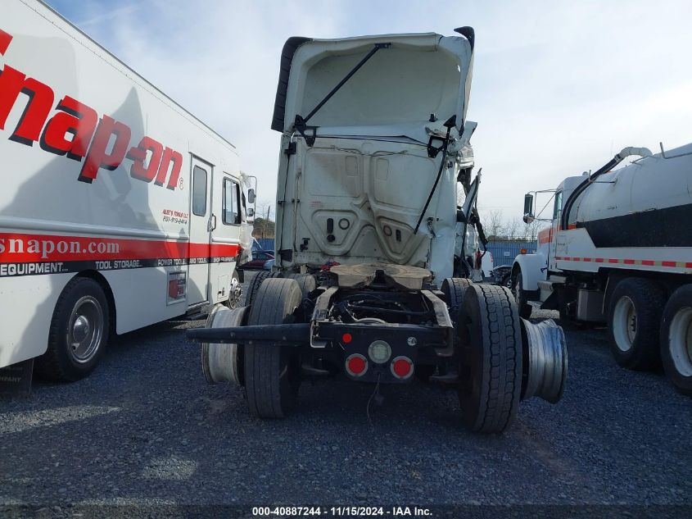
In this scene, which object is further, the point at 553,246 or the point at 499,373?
the point at 553,246

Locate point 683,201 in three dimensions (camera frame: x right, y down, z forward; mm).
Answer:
(3735, -644, 5449)

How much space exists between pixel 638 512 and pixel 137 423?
3469 mm

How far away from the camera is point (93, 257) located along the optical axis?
16.9 ft

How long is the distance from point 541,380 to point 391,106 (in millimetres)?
4022

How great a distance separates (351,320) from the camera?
12.0 feet

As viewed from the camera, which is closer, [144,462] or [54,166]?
[144,462]

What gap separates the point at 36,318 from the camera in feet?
14.3

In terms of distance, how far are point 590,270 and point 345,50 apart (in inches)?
204

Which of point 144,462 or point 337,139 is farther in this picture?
point 337,139

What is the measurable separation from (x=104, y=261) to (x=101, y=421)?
6.64ft

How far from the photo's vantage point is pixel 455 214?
234 inches

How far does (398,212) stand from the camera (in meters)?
5.81

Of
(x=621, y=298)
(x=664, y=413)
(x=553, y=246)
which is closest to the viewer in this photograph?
(x=664, y=413)

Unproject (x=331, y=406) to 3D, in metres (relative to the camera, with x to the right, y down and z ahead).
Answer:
(-0.13, 1.31, 4.39)

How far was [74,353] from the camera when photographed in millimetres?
5012

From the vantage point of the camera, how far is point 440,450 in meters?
3.51

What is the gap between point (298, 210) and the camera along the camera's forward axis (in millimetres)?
6062

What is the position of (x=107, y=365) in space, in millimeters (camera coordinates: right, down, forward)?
(-2776, 1231, 5734)

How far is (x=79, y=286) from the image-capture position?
4.95 m

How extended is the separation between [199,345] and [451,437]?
4341 millimetres

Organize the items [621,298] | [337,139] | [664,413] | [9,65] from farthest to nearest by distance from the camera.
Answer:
[621,298] → [337,139] → [664,413] → [9,65]

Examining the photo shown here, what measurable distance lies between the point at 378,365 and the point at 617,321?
5.14 m
